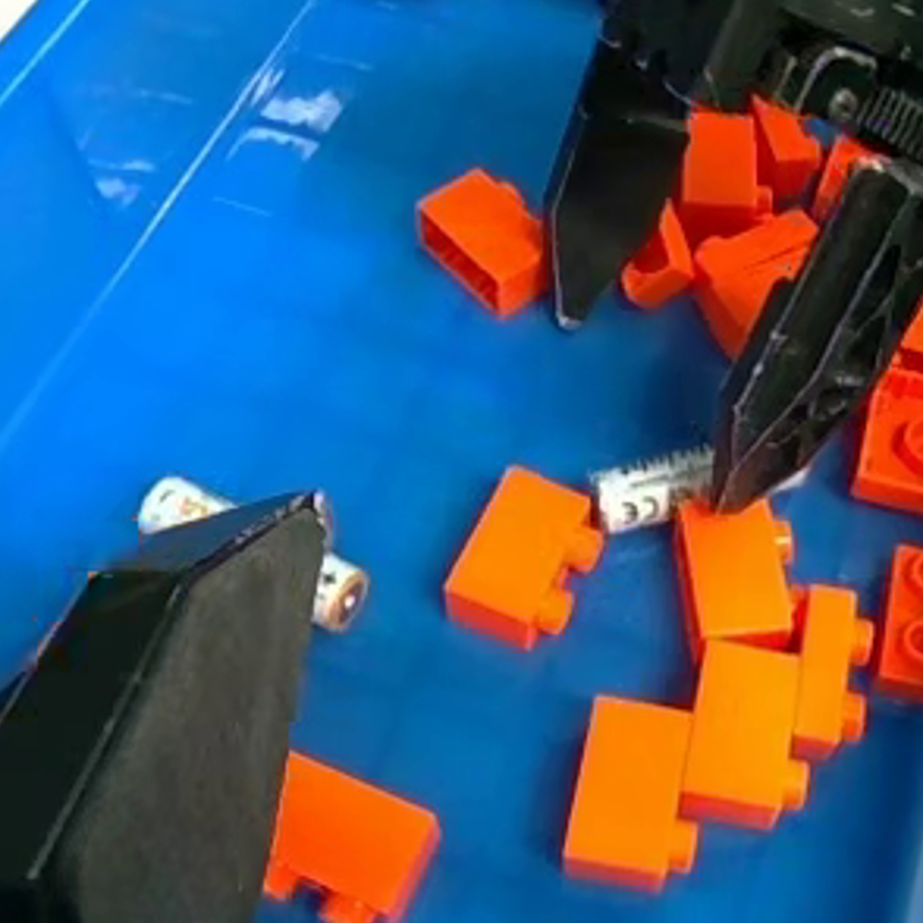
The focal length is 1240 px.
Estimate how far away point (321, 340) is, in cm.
26.9
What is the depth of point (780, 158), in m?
0.287
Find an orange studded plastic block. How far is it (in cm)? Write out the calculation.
Pixel: (532, 535)
Edges: (490, 634), (563, 488)
Apparent size = √((563 − 490)² + (634 − 488)²) = 163 px
True size ≈ 3.1 cm
Depth = focal length × true size / apparent size = 1240 × 3.1 / 163 = 23.6 cm
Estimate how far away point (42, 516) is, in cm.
24.2
